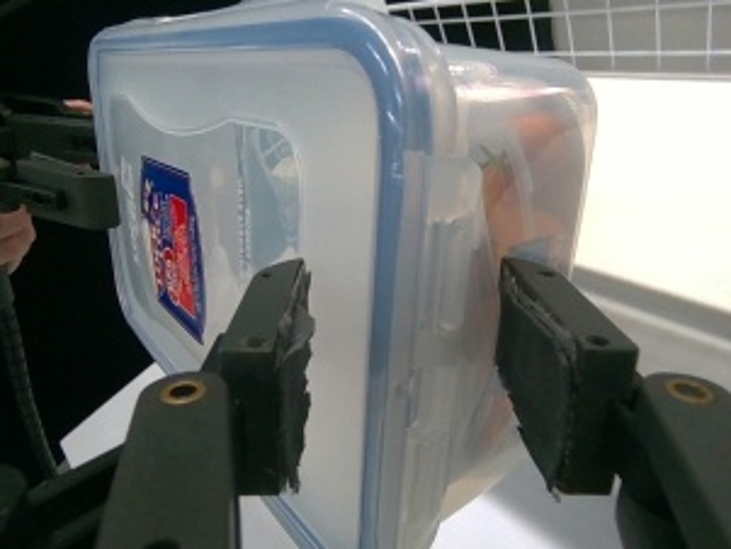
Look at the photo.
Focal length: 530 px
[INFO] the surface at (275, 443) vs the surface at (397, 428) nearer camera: surface at (275, 443)
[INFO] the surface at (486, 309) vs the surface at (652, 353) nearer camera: surface at (486, 309)
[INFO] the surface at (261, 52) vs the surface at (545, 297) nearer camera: surface at (545, 297)
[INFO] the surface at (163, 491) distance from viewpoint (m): 0.049
